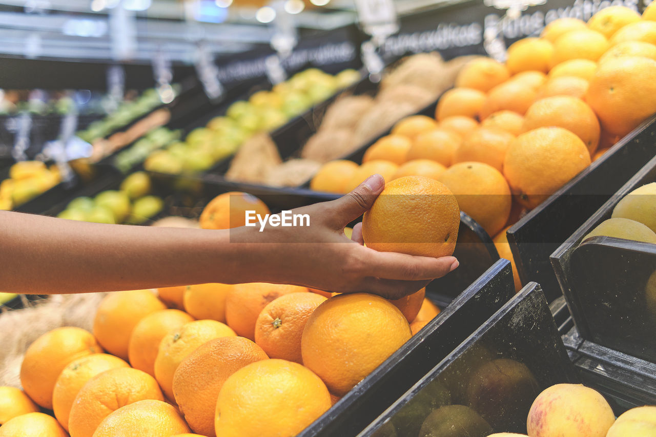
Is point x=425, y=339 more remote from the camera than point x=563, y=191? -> no
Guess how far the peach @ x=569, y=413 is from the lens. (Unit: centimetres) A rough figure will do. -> 46
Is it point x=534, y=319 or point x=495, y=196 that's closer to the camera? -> point x=534, y=319
